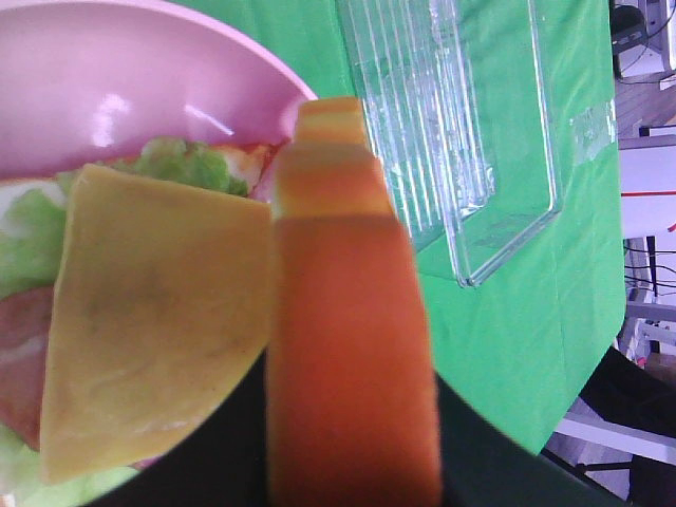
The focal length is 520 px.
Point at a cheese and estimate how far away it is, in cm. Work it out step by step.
Position in the image: (158, 332)
Endpoints: (144, 458), (176, 184)
Apparent span = sqrt((176 - 144)**2 + (458 - 184)**2) = 276 px
Real span ~ 8.0 cm
Distance from the camera = focal length * real span / apparent span = 520 * 8.0 / 276 = 15.1 cm
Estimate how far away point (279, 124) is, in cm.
20.5
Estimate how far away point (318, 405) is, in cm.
6.1
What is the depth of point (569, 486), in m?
0.06
